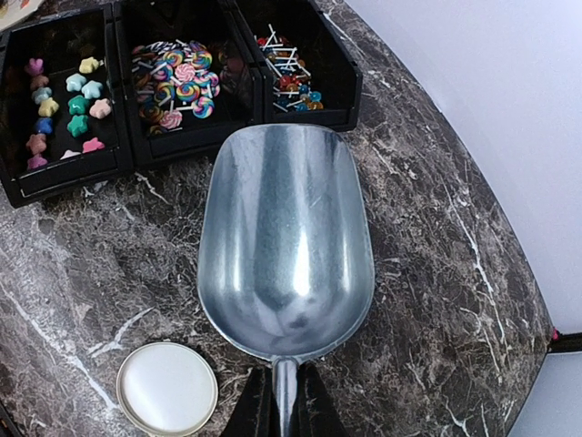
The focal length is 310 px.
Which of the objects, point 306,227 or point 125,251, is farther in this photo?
point 125,251

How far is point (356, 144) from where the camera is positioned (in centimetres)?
37.6

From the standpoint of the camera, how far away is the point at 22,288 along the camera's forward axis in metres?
0.204

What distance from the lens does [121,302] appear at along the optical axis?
0.771 feet

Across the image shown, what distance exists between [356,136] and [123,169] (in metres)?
0.278

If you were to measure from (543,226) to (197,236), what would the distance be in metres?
0.567

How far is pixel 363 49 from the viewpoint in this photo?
0.454m

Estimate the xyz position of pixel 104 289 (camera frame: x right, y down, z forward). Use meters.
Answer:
(-0.153, 0.061, 0.233)

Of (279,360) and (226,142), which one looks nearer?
(279,360)

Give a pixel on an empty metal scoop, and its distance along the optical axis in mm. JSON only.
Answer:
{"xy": [284, 242], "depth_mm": 122}

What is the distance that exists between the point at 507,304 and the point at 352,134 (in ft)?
1.211

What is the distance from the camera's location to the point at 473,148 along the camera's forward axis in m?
0.482

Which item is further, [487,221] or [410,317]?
[487,221]

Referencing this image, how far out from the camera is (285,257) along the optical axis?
12.0 cm

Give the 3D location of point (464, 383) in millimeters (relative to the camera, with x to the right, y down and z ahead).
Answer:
(243, 220, 328)

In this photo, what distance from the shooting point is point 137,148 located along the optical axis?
232 millimetres

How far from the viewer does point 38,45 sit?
0.218 m

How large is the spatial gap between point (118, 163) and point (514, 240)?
600mm
